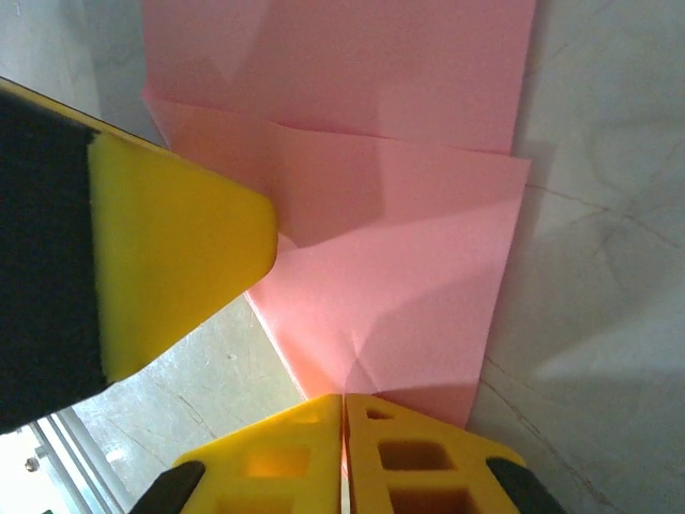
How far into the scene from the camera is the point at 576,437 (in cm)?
6.6

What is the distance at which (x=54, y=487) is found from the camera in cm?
27.7

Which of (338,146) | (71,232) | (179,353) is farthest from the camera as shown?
(179,353)

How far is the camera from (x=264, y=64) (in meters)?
0.086

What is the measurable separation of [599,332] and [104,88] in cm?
14.2

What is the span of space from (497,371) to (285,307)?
47 mm

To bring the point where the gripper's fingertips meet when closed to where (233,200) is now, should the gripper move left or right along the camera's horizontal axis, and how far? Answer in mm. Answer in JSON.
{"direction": "left", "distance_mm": 20}

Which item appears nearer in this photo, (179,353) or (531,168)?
(531,168)

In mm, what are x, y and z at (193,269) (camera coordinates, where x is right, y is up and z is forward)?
(-23, -2, 67)

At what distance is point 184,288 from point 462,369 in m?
0.049

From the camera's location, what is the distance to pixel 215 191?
7.0 cm

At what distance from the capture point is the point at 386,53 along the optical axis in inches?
2.75

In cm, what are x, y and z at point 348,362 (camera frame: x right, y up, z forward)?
(0.2, -2.2, 8.9)

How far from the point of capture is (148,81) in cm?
11.2

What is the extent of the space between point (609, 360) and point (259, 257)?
0.202 feet

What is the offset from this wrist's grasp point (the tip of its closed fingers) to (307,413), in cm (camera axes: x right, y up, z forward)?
(-0.7, 0.5, -1.3)

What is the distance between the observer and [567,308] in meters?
0.062

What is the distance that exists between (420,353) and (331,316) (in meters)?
0.021

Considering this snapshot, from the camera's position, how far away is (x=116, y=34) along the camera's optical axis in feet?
0.380

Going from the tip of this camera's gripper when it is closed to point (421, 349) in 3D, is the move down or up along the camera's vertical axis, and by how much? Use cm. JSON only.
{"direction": "up", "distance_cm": 1.8}

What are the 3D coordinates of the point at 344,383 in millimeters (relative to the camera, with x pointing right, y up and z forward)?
(1, -27, 91)

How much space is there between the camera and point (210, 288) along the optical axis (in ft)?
0.234

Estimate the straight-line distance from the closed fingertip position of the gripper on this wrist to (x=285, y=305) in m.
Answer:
0.028

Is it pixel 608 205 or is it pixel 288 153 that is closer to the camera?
pixel 608 205

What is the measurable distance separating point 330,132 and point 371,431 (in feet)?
0.179

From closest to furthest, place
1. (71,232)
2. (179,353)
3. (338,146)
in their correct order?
(71,232)
(338,146)
(179,353)

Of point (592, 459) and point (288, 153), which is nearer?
point (592, 459)
